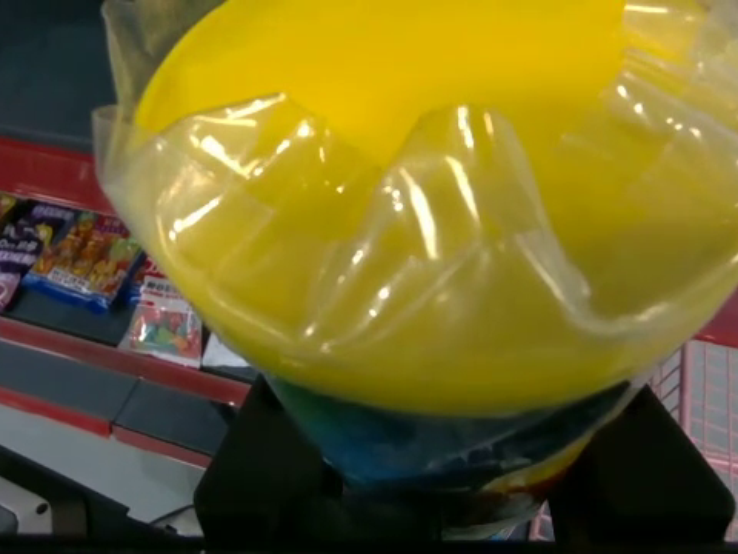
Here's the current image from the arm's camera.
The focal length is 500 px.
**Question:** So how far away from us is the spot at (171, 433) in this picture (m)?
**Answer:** 1.08 meters

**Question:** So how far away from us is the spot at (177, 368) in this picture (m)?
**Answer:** 0.72 meters

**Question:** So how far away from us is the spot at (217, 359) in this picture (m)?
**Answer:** 0.71 meters

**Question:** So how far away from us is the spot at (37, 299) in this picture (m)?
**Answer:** 0.79 meters

